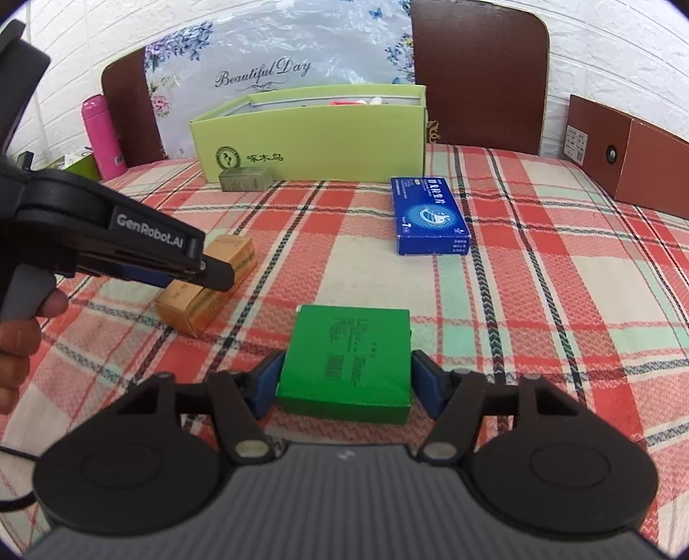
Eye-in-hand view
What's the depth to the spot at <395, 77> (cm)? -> Close to 39.7 centimeters.
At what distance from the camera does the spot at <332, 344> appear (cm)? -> That's 13.3 centimeters.
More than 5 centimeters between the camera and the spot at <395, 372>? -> Yep.
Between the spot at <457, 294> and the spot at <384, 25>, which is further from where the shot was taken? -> The spot at <384, 25> is deeper.
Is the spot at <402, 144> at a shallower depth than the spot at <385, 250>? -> Nope.
